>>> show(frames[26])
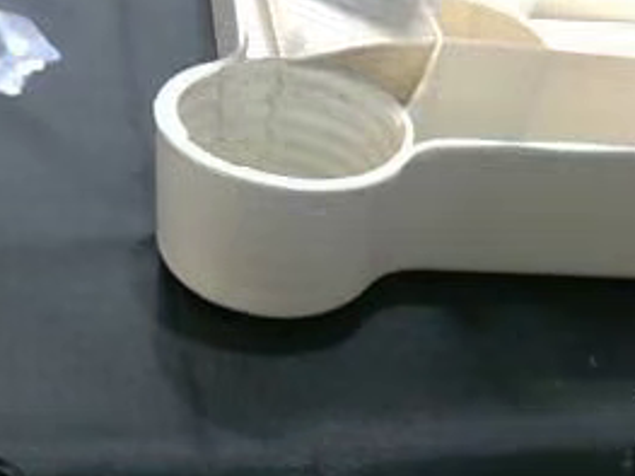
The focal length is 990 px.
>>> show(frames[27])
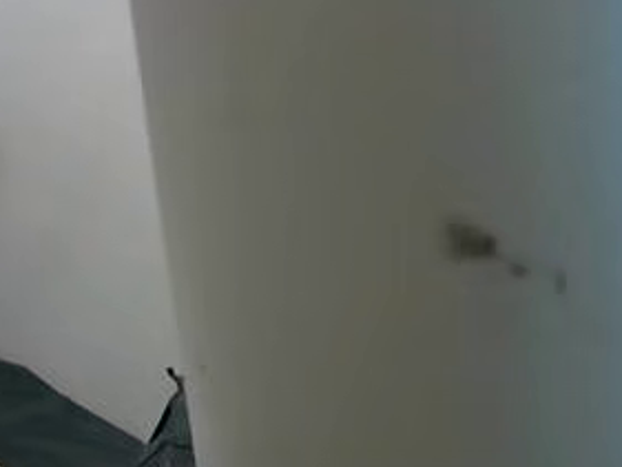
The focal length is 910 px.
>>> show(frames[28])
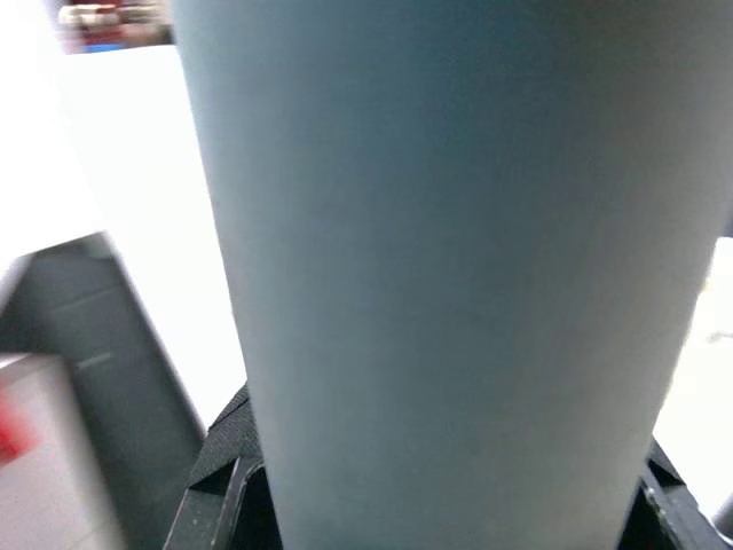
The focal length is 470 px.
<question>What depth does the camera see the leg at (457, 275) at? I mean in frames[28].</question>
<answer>47 millimeters</answer>
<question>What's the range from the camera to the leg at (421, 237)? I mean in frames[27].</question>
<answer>54 millimeters</answer>
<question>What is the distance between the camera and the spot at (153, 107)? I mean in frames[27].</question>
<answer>61 millimeters</answer>
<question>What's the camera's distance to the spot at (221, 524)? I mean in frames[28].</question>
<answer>61 millimeters</answer>
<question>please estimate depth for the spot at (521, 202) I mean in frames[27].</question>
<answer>53 millimeters</answer>
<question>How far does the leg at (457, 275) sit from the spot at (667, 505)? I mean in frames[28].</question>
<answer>49 millimeters</answer>
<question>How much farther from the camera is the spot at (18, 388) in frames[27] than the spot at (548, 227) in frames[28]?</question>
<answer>786 millimeters</answer>
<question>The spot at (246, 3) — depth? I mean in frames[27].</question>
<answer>54 millimeters</answer>
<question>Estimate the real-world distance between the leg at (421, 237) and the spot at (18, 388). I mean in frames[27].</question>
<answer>838 millimeters</answer>
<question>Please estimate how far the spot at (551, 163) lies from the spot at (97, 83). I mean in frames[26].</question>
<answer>147 millimeters</answer>
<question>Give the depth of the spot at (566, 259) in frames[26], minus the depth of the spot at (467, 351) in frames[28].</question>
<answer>198 millimeters</answer>
